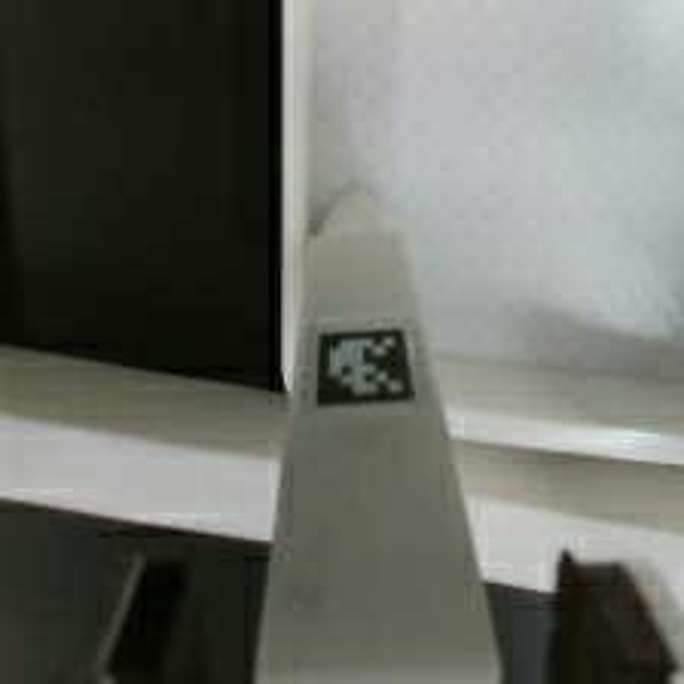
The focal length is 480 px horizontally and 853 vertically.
Question: What depth would a depth sensor at the camera report for the spot at column 312, row 480?
(a) 1.1 cm
(b) 8.4 cm
(c) 4.2 cm
(d) 2.1 cm
Answer: (b) 8.4 cm

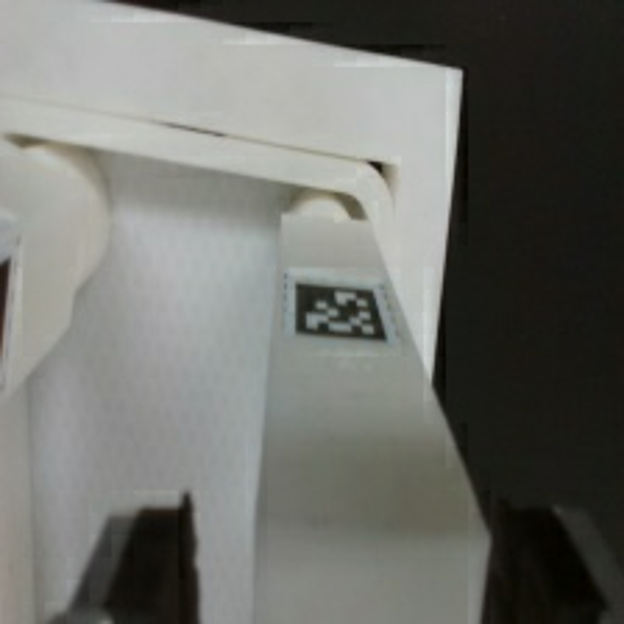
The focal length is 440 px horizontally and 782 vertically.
Question: What depth would a depth sensor at the camera report for the spot at column 274, row 37?
(a) 4.4 cm
(b) 2.4 cm
(c) 8.2 cm
(d) 15.0 cm
Answer: (d) 15.0 cm

